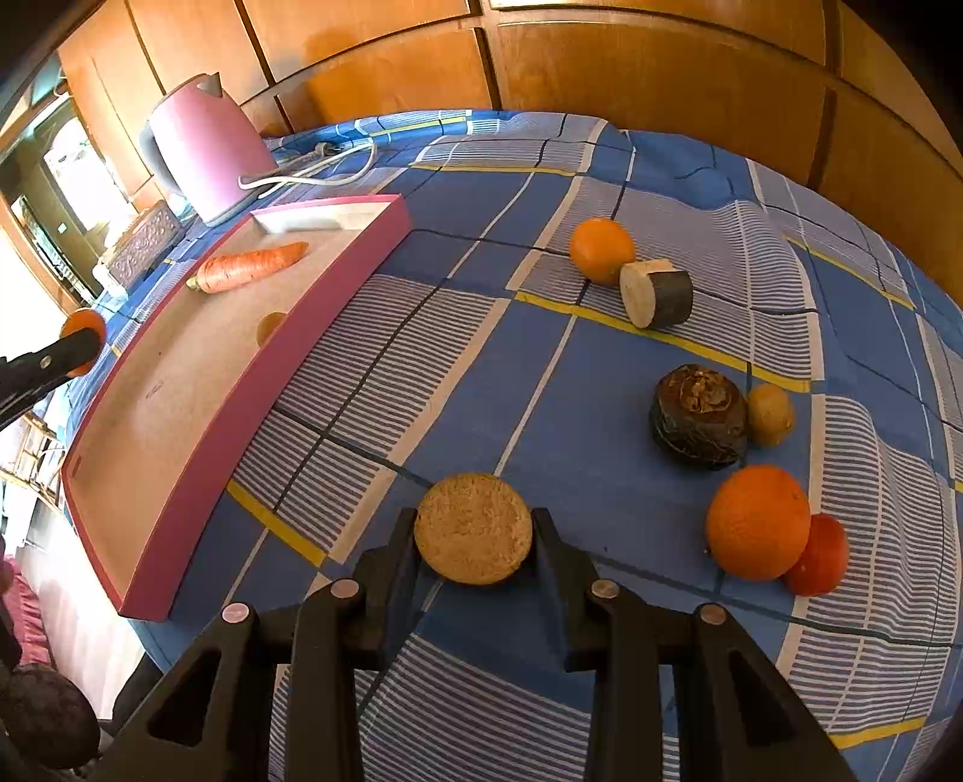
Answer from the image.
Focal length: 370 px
> In the camera image, which one lacks the other on its left side: the large orange located at (757, 521) or the round tan cut slice located at (473, 527)?
The round tan cut slice
> Suppose a camera move to centre the cut stub located at (655, 292) is too small. Which side of centre will the cut stub located at (655, 292) still be on, right or left?
Right
> Scanning upward from the bottom edge of the image, which of the carrot located at (248, 267) or the round tan cut slice located at (473, 527) do you hit first?
The round tan cut slice
> Suppose a robot drags the large orange located at (757, 521) a little to the right. Relative to the image, is that toward the centre or away from the centre?
Away from the centre
> If the arm drove the camera straight at either of the carrot located at (248, 267) or the small yellowish fruit located at (770, 414) at the same speed, which would leave more time to stop before impact?
The carrot
> To keep a napkin apart from the small yellowish fruit located at (770, 414), which side of the photo, right or left, should it be placed on?
Left
